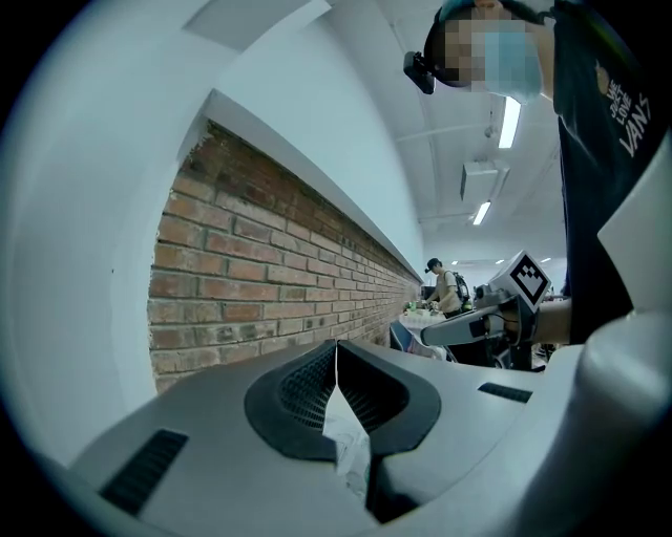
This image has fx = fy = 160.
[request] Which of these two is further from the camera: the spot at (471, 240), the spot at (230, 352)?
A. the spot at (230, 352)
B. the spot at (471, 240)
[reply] B
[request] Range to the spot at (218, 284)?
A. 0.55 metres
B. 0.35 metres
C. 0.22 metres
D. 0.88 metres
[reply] B
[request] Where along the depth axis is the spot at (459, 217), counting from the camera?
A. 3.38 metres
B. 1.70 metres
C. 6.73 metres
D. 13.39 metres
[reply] A
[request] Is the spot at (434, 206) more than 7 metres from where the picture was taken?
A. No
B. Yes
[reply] A
